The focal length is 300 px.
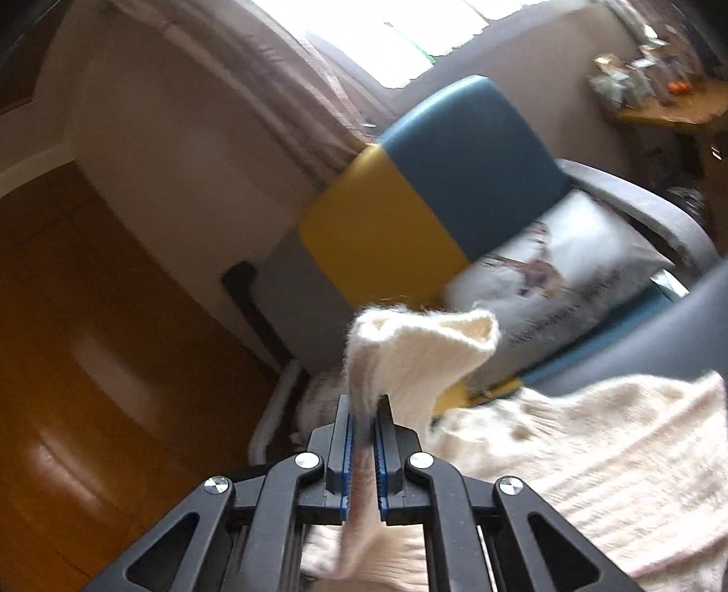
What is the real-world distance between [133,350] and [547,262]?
162.1cm

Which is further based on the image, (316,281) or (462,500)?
(316,281)

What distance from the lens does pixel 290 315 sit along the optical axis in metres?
1.073

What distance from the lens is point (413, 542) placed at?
231 mm

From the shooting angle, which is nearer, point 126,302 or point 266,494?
point 266,494

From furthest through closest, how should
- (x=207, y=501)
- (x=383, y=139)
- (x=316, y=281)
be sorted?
(x=316, y=281) > (x=383, y=139) > (x=207, y=501)

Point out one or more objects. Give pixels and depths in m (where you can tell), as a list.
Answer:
- white deer pillow (560,266): 0.508 m
- wooden door (82,348)
- cluttered side table (665,99)
- sweater (583,448): 0.189 m

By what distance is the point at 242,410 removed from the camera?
1.381m

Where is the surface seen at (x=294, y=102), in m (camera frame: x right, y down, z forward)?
(-0.215, -0.615, 0.762)

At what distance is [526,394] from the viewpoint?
28.7cm

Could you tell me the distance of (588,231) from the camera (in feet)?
1.588

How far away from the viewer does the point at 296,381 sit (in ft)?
3.550

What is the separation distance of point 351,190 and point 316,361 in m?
0.647

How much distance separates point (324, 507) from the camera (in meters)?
0.060

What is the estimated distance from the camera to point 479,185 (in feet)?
2.267

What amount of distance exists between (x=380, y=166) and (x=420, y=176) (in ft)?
0.392

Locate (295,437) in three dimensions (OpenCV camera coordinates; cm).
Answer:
(-22.6, 46.2, 86.9)

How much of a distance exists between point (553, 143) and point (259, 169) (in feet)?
3.562
